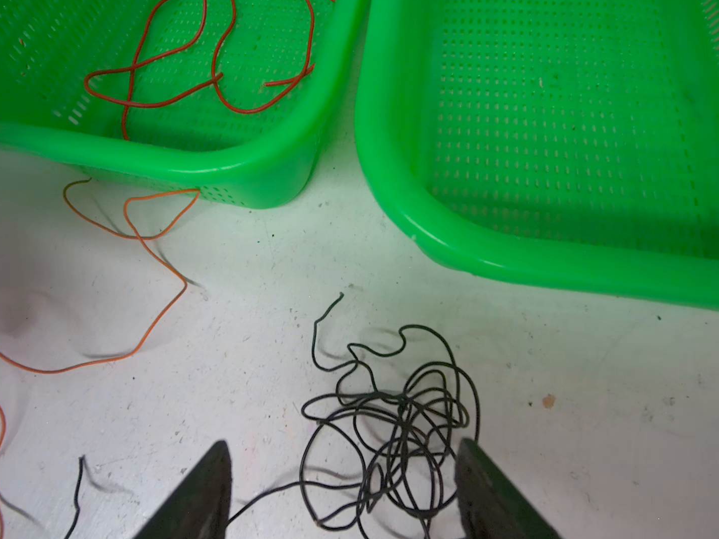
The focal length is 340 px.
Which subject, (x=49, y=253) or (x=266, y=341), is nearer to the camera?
(x=266, y=341)

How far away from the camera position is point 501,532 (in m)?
0.07

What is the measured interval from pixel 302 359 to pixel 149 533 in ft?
0.50

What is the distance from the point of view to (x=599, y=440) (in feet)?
0.64

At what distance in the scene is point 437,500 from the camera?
189mm

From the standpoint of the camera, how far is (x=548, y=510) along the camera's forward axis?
0.610 ft

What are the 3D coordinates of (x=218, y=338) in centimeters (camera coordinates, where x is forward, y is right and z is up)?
(22.1, -9.5, -4.3)

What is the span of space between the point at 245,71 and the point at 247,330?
0.696ft

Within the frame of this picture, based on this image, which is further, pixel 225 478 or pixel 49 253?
pixel 49 253

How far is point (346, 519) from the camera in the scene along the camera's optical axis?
0.615 ft

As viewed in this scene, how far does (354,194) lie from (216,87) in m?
0.15

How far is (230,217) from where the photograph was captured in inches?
9.81

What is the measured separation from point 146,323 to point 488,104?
29.1 centimetres

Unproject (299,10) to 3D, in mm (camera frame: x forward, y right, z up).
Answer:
(307, -57, 225)

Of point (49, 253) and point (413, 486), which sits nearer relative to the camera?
point (413, 486)

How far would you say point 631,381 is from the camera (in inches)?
8.04

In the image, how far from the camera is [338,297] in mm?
226
